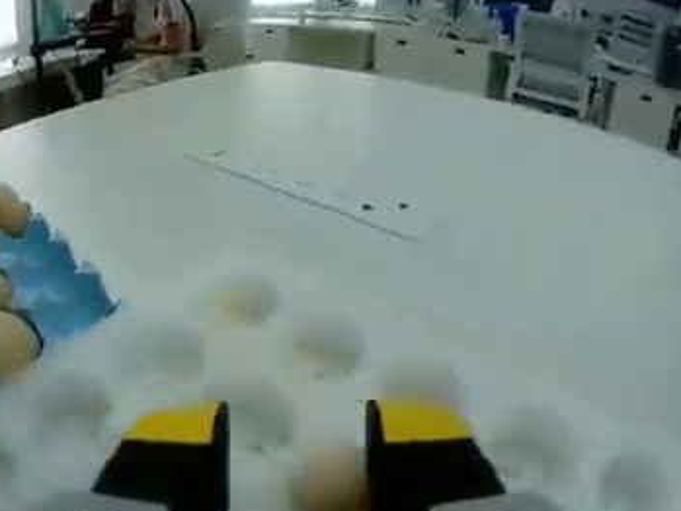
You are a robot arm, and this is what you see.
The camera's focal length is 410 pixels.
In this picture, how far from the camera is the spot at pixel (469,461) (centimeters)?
Approximately 7.5 centimeters.
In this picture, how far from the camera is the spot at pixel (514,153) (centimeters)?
Approximately 49.9 centimeters.
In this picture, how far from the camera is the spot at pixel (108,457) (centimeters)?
Approximately 12.2 centimeters.
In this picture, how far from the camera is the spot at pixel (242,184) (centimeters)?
Approximately 38.1 centimeters.
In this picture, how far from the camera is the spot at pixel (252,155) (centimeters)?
Approximately 44.4 centimeters.
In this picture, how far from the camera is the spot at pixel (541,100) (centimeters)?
Approximately 196.7 centimeters.
